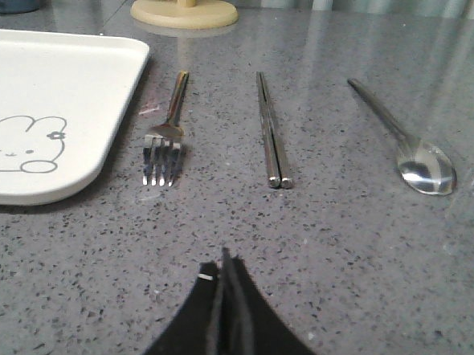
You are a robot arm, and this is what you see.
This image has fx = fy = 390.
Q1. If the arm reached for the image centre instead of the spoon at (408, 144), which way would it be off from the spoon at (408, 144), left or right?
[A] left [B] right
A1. A

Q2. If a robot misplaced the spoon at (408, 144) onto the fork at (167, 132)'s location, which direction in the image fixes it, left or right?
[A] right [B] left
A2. A

